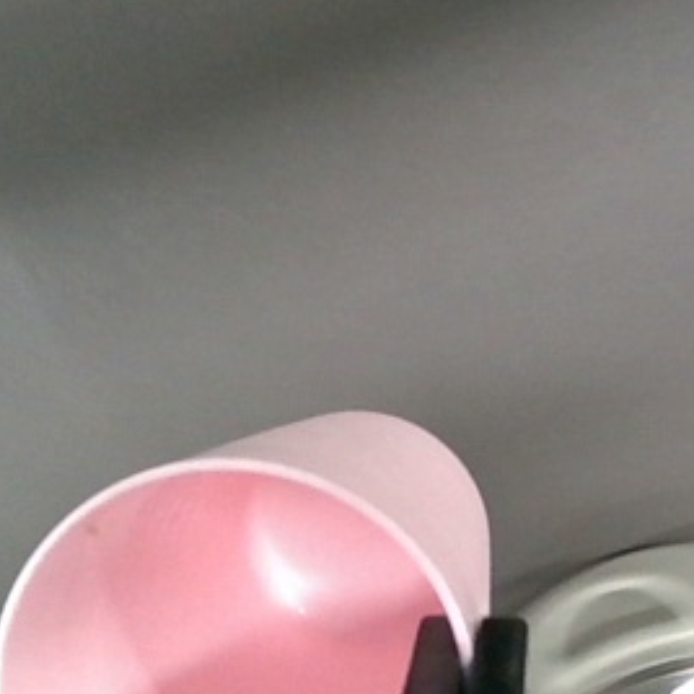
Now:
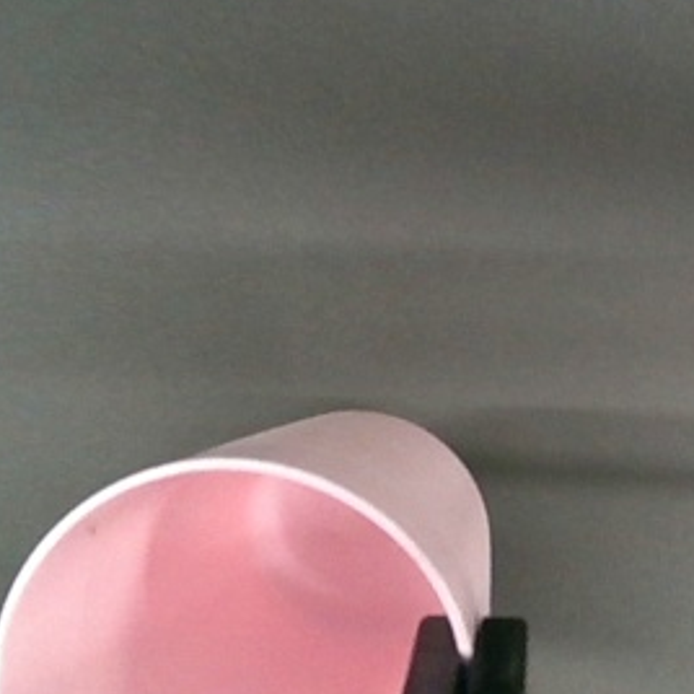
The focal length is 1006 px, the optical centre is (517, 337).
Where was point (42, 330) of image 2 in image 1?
[194, 239]
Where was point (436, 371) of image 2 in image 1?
[390, 171]
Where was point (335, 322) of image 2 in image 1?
[331, 169]
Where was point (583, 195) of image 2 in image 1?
[419, 53]
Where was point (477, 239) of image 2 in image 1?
[380, 97]
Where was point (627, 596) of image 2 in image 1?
[534, 241]
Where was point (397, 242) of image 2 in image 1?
[343, 116]
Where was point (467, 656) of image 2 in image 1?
on the gripper
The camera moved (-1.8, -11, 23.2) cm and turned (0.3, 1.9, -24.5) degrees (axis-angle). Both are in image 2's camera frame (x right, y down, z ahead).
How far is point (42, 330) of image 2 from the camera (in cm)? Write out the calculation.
Match in image 1: (194, 239)
Lens distortion: small
Without the rotation = (194, 239) rotated by (-0.3, -1.9, 24.5) degrees = (228, 110)
Shift in y = 110 − 330 = -220 px
Pixels from centre = 110 − 337 = -227 px
Depth = (focal length × move down − pixels from centre × move ahead) ÷ shift = (1006 × (-11) − (-227) × 23.2) ÷ (-220) = (-11066 − (-5266.4)) ÷ (-220) = -5799.6 ÷ (-220) = 26.4 cm
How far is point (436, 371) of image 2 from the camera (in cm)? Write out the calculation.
Match in image 1: (390, 171)
Lens distortion: small
Without the rotation = (390, 171) rotated by (-0.3, -1.9, 24.5) degrees = (437, 131)
Shift in y = 131 − 371 = -240 px
Pixels from centre = 131 − 337 = -206 px
Depth = (focal length × move down − pixels from centre × move ahead) ÷ shift = (1006 × (-11) − (-206) × 23.2) ÷ (-240) = (-11066 − (-4779.2)) ÷ (-240) = -6286.8 ÷ (-240) = 26.2 cm
